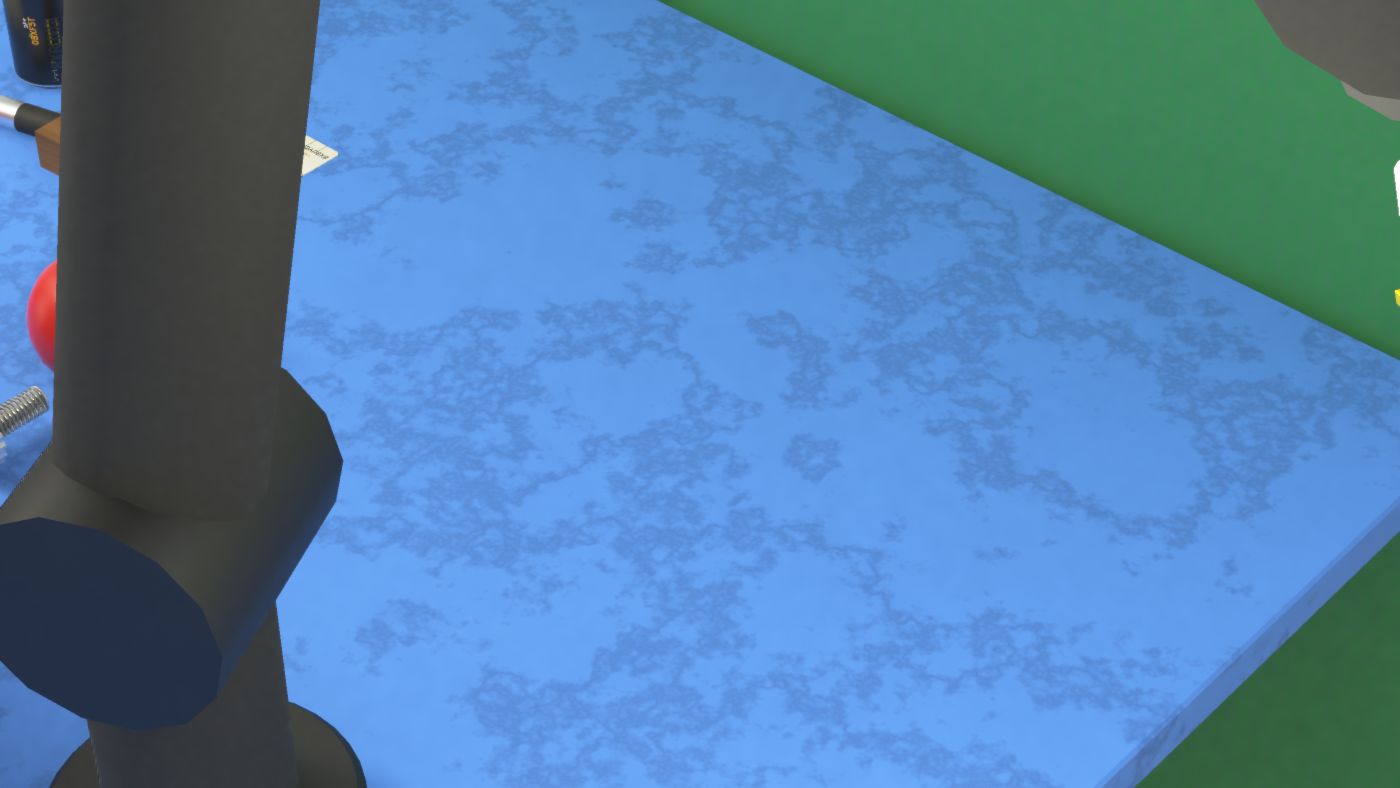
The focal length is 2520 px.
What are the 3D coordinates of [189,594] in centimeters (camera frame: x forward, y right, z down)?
(91.1, -18.5, 7.2)

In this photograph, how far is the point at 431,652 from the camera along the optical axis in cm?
120.3

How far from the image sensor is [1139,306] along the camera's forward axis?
1.424m

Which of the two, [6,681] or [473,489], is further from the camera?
[473,489]

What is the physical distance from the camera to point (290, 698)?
1.179 meters

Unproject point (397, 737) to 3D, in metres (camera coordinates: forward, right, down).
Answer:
(1.161, -0.139, 0.158)

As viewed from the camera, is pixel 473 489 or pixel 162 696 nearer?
pixel 162 696

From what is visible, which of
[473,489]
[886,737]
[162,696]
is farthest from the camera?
[473,489]

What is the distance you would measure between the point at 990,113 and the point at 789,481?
33.7 centimetres

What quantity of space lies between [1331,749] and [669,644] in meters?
0.567

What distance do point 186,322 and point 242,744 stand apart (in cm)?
22.9

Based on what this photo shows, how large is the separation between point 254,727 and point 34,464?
0.142m

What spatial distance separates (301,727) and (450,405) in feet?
0.895

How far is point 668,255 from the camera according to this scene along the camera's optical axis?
4.771 ft

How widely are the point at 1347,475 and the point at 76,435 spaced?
2.277 feet

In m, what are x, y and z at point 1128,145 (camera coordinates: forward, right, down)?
(1.464, 0.249, -0.144)

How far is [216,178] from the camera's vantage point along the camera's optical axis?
2.689ft

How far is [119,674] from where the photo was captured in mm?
951

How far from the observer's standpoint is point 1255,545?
4.170 feet

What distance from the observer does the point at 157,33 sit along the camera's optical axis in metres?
0.779

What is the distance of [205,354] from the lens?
0.871 meters

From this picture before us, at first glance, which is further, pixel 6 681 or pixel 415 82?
pixel 415 82

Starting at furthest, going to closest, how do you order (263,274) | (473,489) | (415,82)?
(415,82), (473,489), (263,274)
